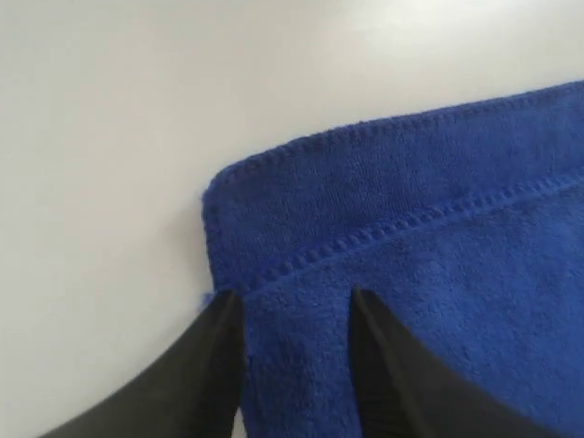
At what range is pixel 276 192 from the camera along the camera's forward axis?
152mm

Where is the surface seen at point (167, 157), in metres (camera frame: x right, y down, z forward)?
(-0.040, -0.020, 0.149)

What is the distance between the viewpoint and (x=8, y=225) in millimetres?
132

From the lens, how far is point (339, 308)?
0.152 meters

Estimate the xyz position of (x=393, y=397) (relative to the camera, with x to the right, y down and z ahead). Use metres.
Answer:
(0.021, 0.036, 0.097)

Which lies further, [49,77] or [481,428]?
[49,77]

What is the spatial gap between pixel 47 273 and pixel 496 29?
0.663ft

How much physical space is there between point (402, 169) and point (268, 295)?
69mm

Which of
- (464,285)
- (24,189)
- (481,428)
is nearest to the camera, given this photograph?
(481,428)

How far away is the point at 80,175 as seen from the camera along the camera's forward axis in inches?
5.52

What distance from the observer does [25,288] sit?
0.431ft

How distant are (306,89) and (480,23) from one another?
0.304 ft

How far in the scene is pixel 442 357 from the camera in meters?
0.085

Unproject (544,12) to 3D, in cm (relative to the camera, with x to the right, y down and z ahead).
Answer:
(11.9, -9.8, 21.8)

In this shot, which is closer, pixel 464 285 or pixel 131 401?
pixel 131 401

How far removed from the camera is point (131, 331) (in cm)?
13.9

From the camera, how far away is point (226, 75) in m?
0.160

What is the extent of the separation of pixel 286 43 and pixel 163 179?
6.9 centimetres

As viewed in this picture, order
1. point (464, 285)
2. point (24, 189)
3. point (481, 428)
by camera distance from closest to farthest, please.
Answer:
point (481, 428), point (24, 189), point (464, 285)

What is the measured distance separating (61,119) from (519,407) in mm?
138

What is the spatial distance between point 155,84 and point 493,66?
0.143 m

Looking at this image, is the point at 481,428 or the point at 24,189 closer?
the point at 481,428

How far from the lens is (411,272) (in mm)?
164
